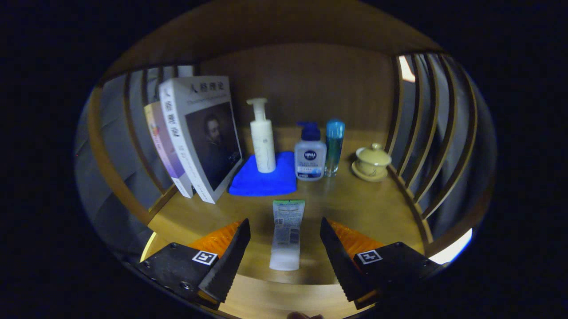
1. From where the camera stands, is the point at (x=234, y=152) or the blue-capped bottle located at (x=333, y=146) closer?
The blue-capped bottle located at (x=333, y=146)
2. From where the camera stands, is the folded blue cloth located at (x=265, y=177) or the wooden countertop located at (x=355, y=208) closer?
The wooden countertop
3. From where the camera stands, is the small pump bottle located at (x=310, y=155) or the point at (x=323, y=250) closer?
The point at (x=323, y=250)
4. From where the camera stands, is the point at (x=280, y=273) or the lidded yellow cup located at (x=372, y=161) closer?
The point at (x=280, y=273)
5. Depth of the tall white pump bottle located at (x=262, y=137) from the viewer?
27.5 centimetres
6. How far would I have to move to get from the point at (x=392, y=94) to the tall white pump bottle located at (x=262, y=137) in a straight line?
33.8 centimetres
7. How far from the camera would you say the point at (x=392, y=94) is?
24.3 centimetres
